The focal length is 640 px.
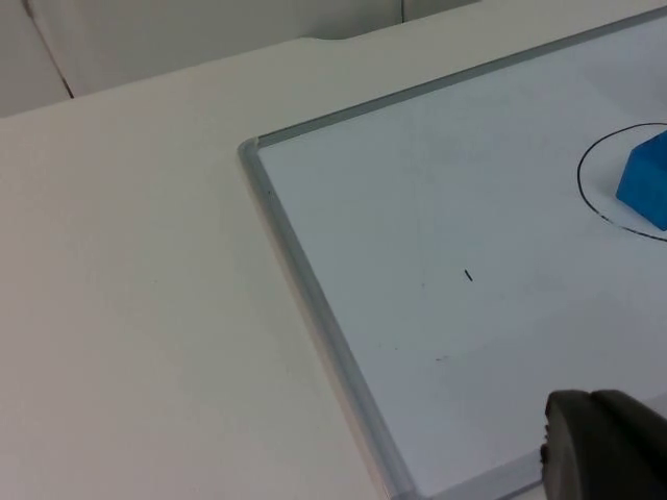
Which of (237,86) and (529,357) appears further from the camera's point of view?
(237,86)

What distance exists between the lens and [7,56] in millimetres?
661

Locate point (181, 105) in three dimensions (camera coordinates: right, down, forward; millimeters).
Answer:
(-162, -163, 671)

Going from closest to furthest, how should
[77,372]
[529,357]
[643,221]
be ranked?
[529,357] → [77,372] → [643,221]

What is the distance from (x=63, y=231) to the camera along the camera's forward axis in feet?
1.845

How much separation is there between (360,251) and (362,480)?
0.609ft

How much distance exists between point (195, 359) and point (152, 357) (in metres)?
0.032

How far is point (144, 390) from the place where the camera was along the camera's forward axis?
44.7 cm

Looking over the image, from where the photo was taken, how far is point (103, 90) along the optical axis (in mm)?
719

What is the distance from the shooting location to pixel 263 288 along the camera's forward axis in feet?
1.631

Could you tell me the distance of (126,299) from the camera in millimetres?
503

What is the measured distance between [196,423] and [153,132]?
33.6 centimetres

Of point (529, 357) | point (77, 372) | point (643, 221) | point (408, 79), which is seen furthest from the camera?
point (408, 79)

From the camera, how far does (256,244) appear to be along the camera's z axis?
0.529 metres

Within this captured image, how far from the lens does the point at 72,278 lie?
0.524 metres

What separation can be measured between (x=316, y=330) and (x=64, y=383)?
0.598 ft

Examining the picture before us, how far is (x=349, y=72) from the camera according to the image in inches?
26.86

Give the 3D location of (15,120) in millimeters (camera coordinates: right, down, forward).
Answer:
(-342, -150, 685)

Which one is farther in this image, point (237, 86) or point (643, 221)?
point (237, 86)

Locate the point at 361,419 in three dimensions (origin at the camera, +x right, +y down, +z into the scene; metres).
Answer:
(0.015, 0.103, 0.416)

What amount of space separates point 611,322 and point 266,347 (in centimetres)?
24.1

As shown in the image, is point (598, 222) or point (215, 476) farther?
point (598, 222)

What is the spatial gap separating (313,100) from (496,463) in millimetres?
409
